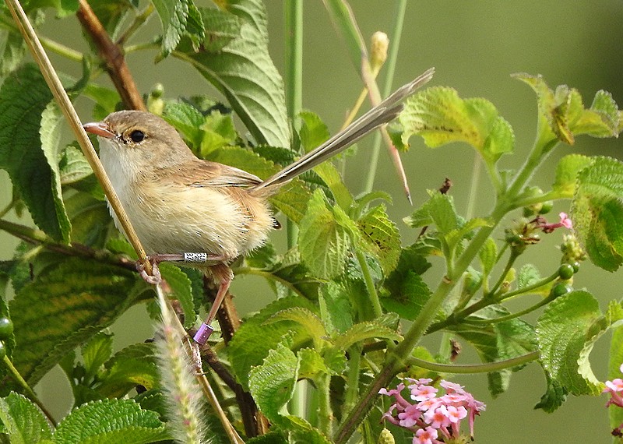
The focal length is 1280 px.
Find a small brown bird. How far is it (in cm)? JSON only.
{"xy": [205, 190], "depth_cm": 34.4}
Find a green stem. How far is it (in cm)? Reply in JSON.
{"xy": [475, 367], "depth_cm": 30.7}
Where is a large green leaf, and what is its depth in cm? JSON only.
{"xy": [67, 311], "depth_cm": 32.3}
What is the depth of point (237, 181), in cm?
34.6
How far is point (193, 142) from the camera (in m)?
0.352
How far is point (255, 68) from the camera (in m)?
0.368
